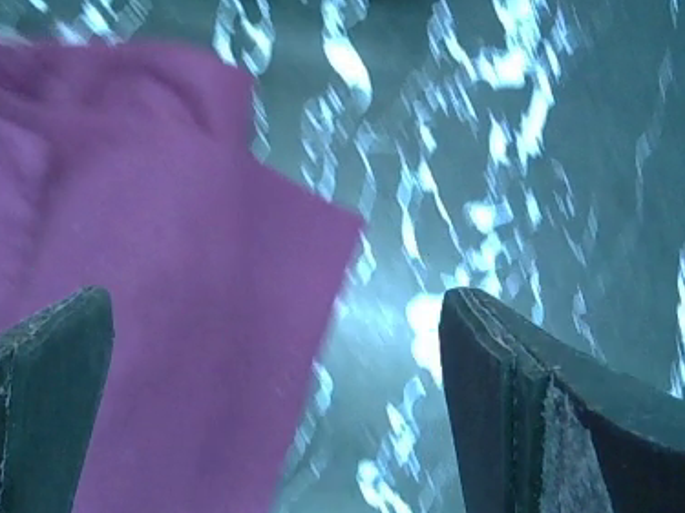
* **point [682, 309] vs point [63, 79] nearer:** point [63, 79]
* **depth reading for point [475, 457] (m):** 0.123
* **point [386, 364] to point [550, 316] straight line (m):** 0.086
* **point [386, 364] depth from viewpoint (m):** 0.349
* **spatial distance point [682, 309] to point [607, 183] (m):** 0.074
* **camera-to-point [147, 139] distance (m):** 0.269
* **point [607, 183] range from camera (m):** 0.372
